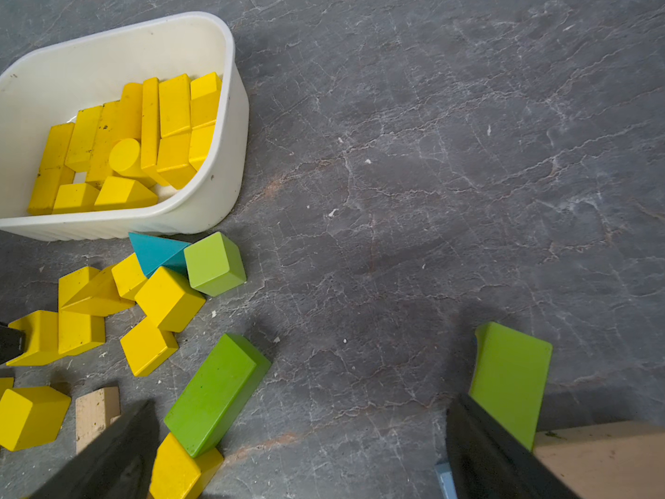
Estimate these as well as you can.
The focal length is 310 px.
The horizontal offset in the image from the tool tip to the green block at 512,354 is 11 cm to the right.
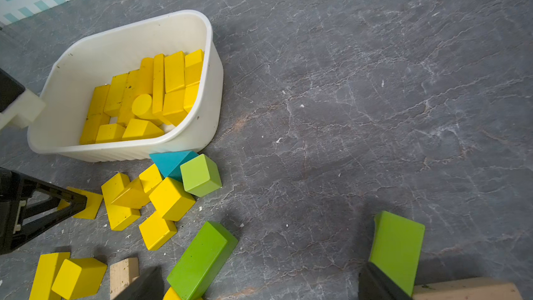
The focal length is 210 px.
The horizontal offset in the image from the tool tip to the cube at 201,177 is 6 cm to the left.
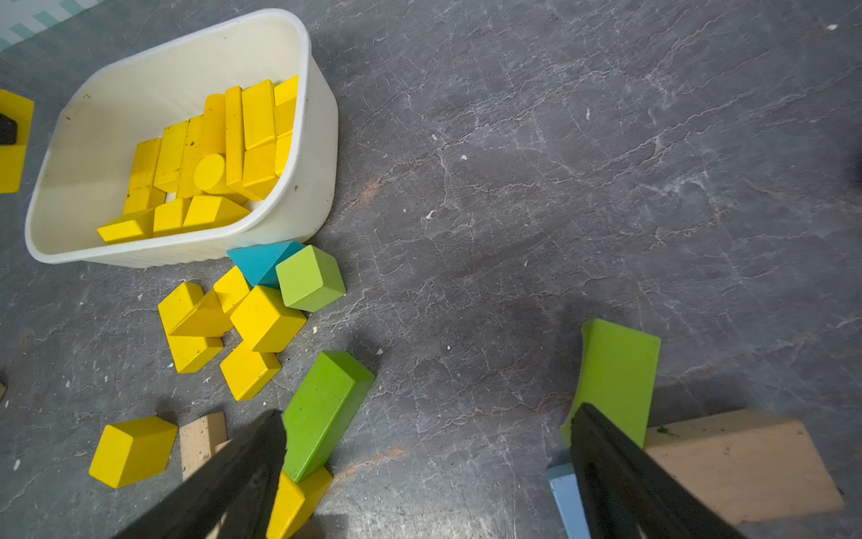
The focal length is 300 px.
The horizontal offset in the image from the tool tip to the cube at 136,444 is 19 cm to the left.
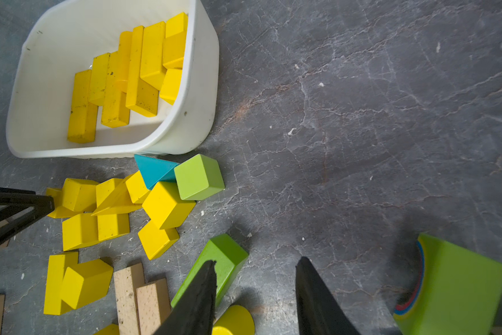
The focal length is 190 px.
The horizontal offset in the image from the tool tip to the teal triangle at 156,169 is 9 cm to the left.
